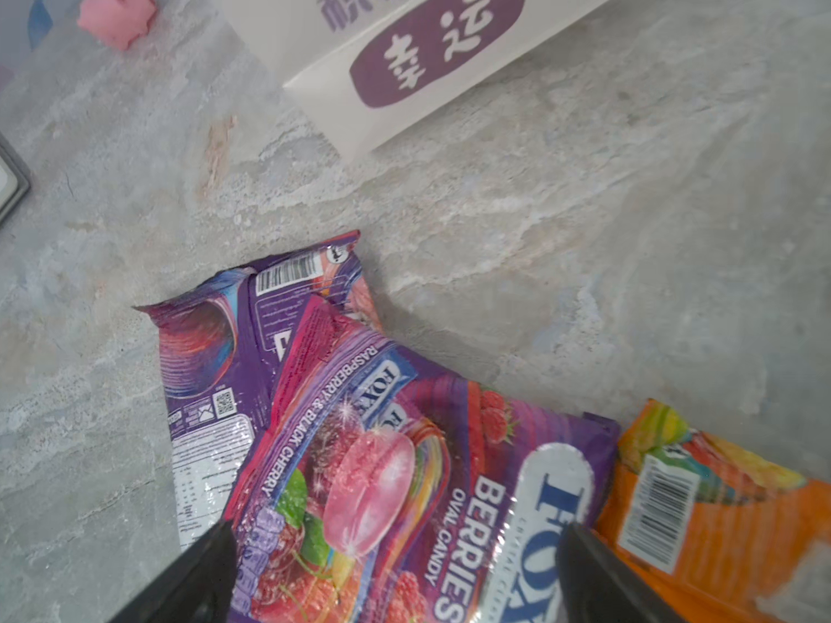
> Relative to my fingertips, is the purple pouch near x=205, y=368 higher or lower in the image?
higher
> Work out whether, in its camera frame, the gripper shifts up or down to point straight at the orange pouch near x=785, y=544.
down
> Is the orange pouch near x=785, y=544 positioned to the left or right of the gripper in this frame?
right
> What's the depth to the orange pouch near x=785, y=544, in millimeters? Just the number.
132
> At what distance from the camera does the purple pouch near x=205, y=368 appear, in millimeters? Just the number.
190
